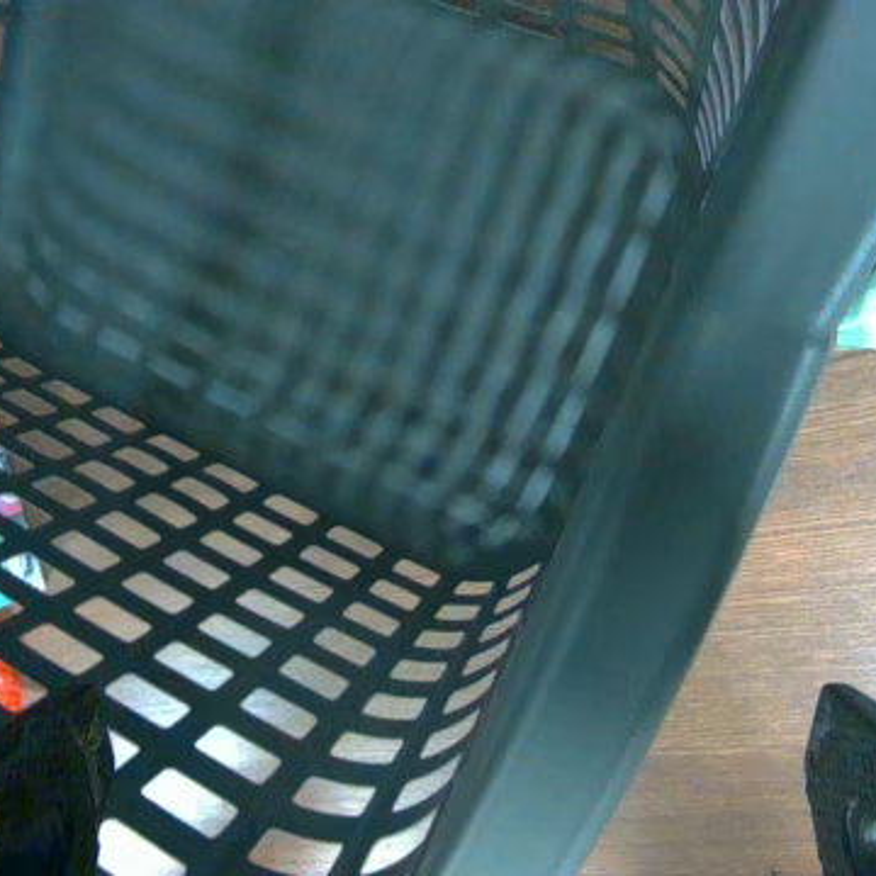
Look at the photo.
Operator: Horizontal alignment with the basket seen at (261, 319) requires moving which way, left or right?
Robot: left
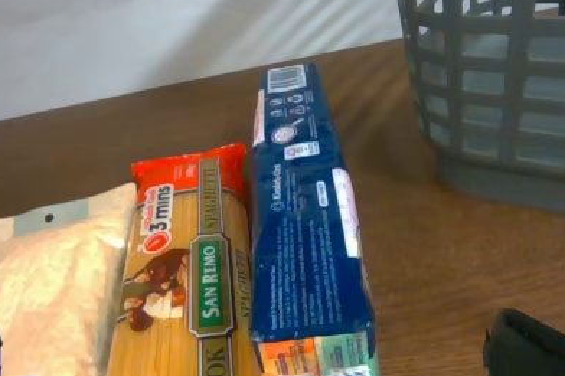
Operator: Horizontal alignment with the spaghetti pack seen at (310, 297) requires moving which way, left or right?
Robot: right
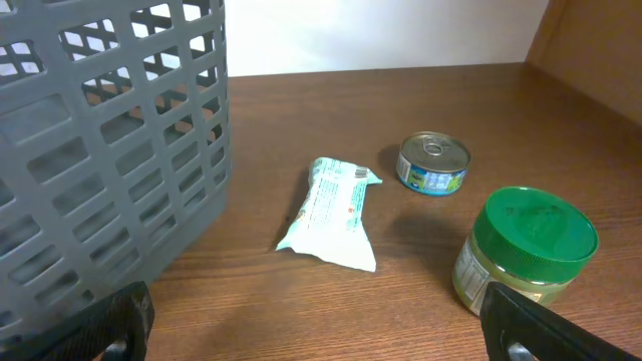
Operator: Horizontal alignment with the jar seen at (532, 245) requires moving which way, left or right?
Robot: right
